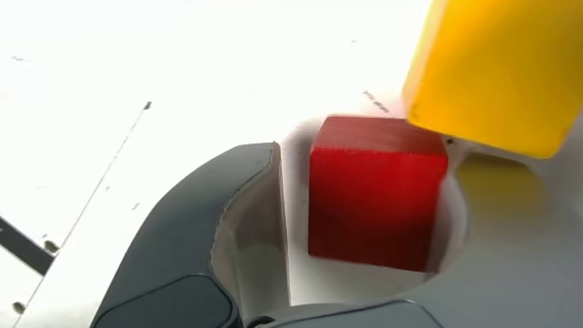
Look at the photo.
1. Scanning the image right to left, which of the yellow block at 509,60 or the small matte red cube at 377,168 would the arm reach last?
the small matte red cube
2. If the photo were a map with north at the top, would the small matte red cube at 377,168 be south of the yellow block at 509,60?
yes
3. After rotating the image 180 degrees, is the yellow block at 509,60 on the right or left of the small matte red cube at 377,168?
left
